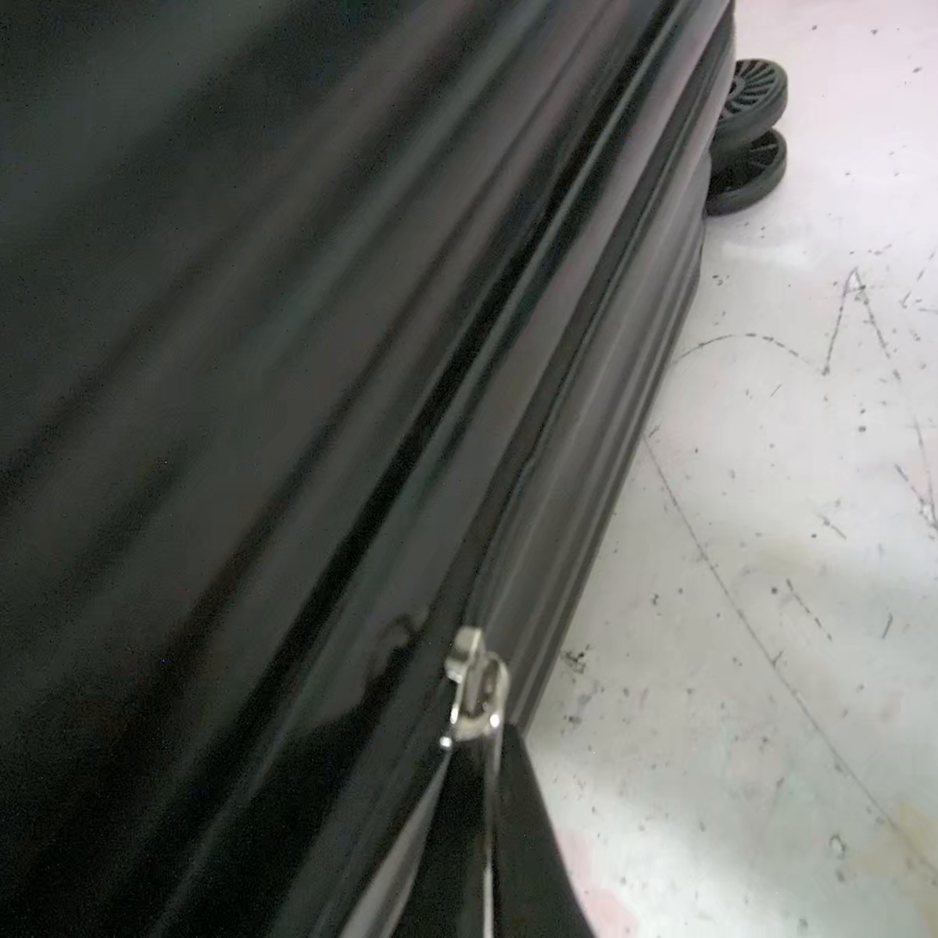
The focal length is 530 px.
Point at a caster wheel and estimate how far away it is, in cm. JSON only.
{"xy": [755, 102], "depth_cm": 23.8}
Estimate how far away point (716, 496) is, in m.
0.20
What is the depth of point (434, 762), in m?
0.08
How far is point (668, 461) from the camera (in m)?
0.22
